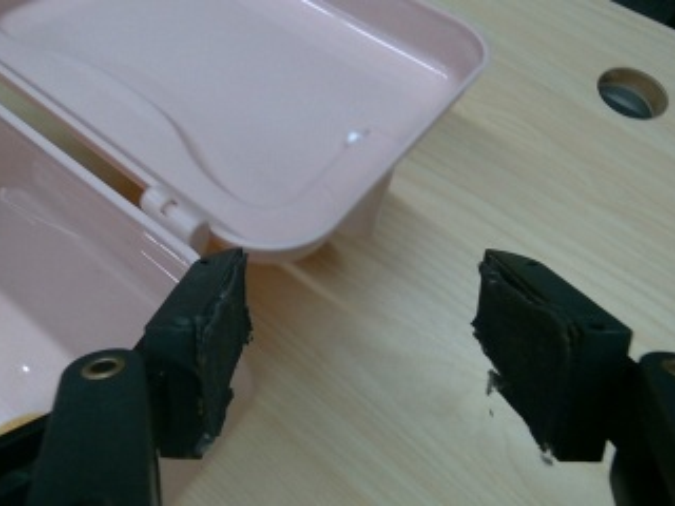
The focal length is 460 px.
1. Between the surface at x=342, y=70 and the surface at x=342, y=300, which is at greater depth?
The surface at x=342, y=300 is further away.
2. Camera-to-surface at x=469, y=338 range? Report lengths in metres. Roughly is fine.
That's 0.25 metres.
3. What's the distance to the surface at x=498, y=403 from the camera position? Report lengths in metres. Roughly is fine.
It's roughly 0.24 metres from the lens.
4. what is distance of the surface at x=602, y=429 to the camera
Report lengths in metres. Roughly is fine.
The camera is 0.07 metres from the surface at x=602, y=429.
